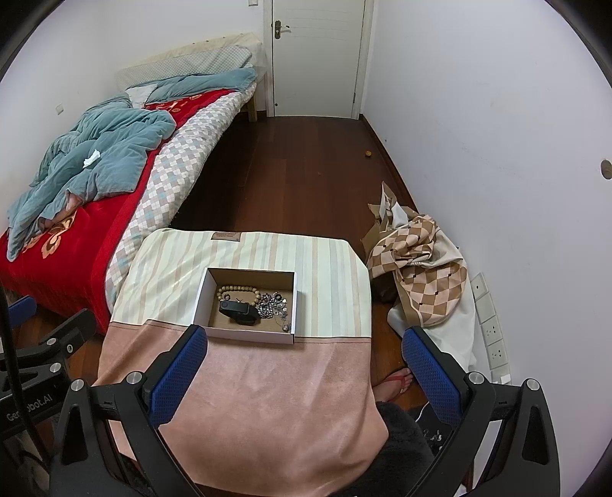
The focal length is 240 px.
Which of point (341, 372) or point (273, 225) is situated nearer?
point (341, 372)

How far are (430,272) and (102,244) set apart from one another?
1.05m

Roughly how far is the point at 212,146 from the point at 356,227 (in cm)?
82.5

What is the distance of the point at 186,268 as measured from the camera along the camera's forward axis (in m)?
0.49

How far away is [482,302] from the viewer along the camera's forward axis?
65.2cm

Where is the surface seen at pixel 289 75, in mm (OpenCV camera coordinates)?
(-145, -1685, 1678)

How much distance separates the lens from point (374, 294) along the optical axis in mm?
977

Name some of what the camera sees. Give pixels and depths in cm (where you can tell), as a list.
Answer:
- sandal [403,381]: 69.6 cm
- open cardboard box [202,298]: 40.5 cm
- wooden bead bracelet [224,289]

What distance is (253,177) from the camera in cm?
142.6

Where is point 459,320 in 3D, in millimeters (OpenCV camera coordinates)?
(549, 217, 691)

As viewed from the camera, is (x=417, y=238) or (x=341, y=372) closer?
(x=341, y=372)

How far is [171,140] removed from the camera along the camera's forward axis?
800mm

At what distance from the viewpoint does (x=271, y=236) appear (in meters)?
0.56

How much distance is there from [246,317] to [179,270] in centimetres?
21.1

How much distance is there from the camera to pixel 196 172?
0.78 meters

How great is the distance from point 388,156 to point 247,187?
1.02 m

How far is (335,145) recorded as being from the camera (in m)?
1.71

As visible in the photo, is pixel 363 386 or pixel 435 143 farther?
pixel 435 143
